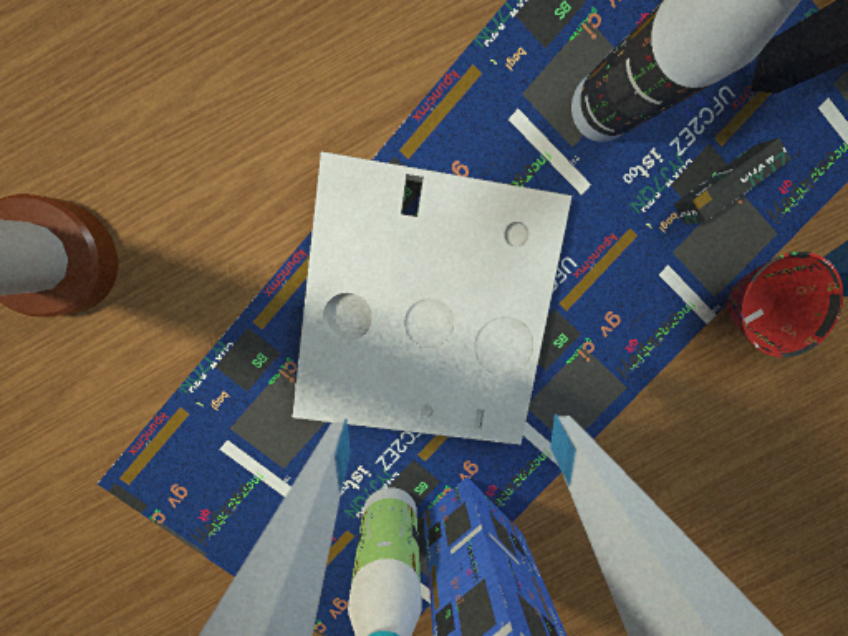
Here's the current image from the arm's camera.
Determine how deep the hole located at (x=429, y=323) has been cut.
Roughly 4mm
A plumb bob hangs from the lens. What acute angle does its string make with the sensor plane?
Roughly 80°
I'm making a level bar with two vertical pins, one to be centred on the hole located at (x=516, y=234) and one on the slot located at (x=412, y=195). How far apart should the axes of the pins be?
Roughly 86mm
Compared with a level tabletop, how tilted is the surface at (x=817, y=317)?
Roughly 62°
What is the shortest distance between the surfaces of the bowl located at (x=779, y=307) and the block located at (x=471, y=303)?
Roughly 146mm
